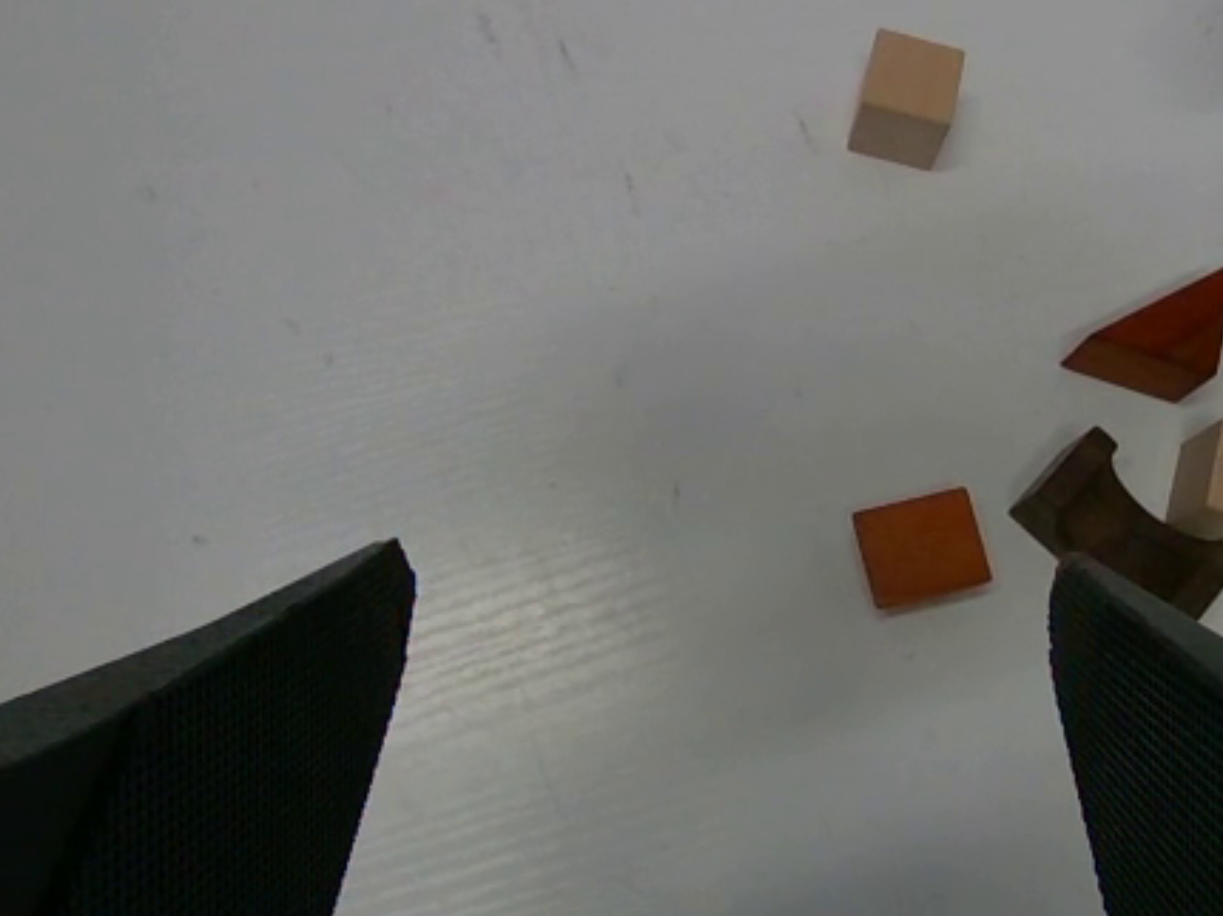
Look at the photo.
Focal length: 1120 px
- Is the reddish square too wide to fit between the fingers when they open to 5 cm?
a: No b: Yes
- a
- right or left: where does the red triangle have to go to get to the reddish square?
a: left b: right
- a
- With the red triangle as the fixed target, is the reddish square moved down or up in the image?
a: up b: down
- a
